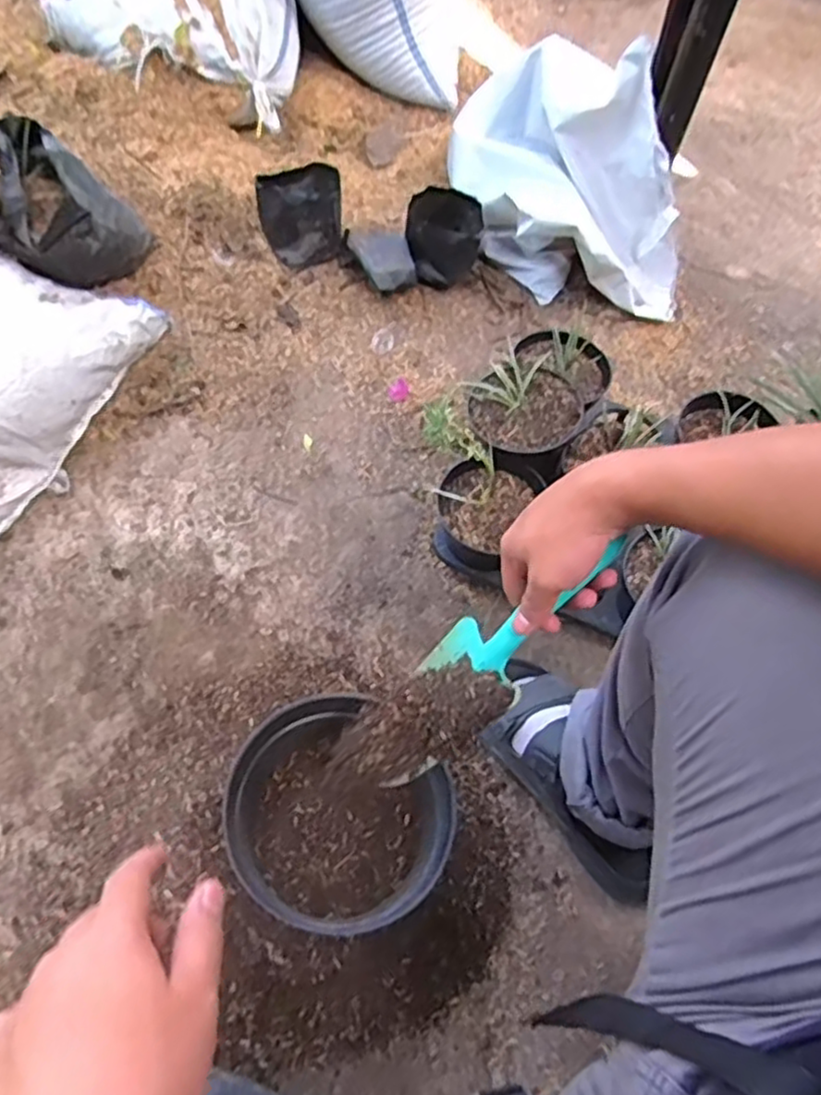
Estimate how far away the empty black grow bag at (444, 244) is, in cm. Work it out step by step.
Edges: (443, 187), (443, 289)
Physical size ~ 15.3 cm
Apparent size = 289 - 187 = 102 px
Focal length ~ 690 px
Depth = focal length * physical size / apparent size = 690 * 15.3 / 102 = 103.5 cm
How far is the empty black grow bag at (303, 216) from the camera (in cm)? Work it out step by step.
Edges: (299, 167), (299, 270)
Physical size ~ 15.3 cm
Apparent size = 270 - 167 = 103 px
Depth = focal length * physical size / apparent size = 690 * 15.3 / 103 = 102.5 cm
